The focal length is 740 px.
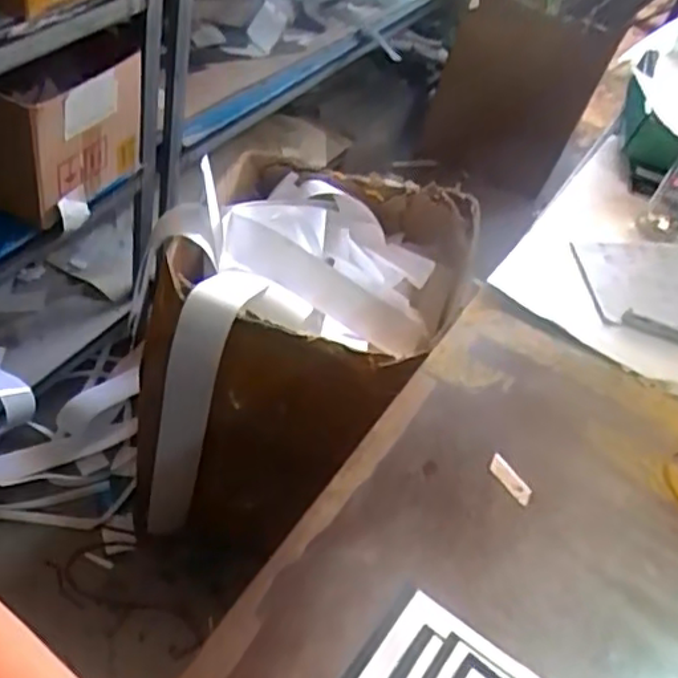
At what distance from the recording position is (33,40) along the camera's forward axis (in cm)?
111.6

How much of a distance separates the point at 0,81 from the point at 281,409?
0.684m

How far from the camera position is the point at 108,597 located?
4.367 ft

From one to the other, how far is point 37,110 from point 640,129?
0.881 m

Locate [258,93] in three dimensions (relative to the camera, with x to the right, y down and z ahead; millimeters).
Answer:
(-215, -626, 1907)

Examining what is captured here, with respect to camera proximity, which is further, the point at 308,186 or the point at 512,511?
the point at 308,186

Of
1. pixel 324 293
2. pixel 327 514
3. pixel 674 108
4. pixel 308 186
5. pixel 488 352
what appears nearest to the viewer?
pixel 327 514

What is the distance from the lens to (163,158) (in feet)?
5.579

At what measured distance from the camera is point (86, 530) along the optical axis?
1423 mm

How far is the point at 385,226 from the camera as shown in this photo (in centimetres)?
154.5

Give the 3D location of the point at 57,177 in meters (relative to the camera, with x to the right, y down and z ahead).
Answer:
(-0.499, -0.287, 1.262)

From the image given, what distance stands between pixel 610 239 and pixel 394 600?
59.8 cm

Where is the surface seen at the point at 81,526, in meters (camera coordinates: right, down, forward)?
(-0.522, 0.380, 1.429)

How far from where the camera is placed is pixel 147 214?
165.3 cm

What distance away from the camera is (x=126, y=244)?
1.858 m

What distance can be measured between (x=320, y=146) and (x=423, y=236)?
112.3 cm

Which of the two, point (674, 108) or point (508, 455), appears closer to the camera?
point (508, 455)

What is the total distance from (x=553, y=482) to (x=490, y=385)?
11.6 cm

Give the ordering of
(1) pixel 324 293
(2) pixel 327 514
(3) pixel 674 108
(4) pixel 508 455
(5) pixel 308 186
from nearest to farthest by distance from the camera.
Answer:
(2) pixel 327 514, (4) pixel 508 455, (3) pixel 674 108, (1) pixel 324 293, (5) pixel 308 186

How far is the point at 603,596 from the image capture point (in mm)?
608

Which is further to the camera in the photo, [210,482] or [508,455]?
[210,482]

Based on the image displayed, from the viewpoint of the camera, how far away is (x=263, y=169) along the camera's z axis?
60.60 inches

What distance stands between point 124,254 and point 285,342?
0.895m
